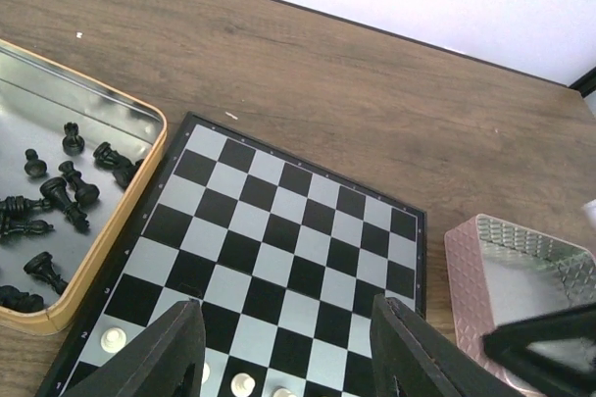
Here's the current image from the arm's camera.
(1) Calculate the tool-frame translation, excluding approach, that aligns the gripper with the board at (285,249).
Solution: Move the gripper 0.1cm to the left and 12.8cm down.
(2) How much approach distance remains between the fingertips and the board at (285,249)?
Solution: Roughly 21.4cm ahead of the tips.
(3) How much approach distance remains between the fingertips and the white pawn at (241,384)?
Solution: Roughly 11.3cm ahead of the tips.
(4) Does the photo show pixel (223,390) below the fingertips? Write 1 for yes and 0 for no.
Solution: 1.
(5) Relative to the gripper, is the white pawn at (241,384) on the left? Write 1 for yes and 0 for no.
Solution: 1
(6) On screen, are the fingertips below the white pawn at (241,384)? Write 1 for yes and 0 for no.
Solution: 0.
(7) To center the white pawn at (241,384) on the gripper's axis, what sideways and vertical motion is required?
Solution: Go 3.2cm to the left and 17.2cm down.
